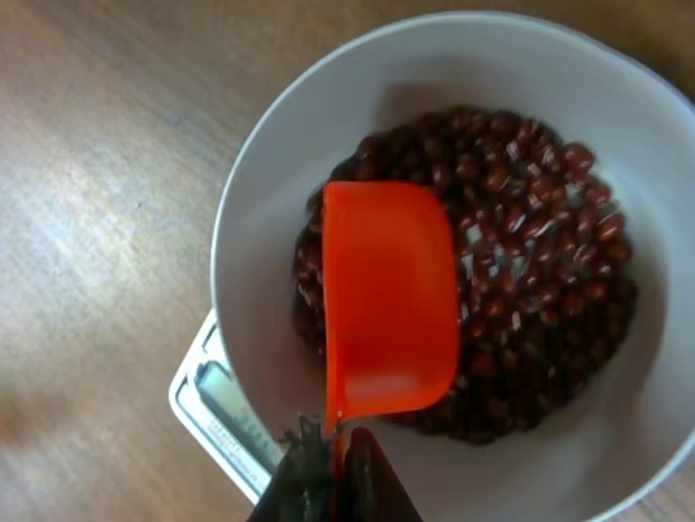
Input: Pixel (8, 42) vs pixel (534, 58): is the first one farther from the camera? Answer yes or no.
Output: yes
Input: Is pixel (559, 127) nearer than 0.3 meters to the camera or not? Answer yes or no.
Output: yes
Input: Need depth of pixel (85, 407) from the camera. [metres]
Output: 0.285 meters, roughly.
